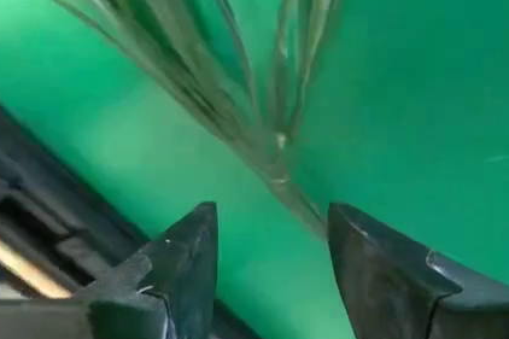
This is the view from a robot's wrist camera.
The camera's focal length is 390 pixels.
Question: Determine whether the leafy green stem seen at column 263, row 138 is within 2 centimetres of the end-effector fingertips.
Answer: No

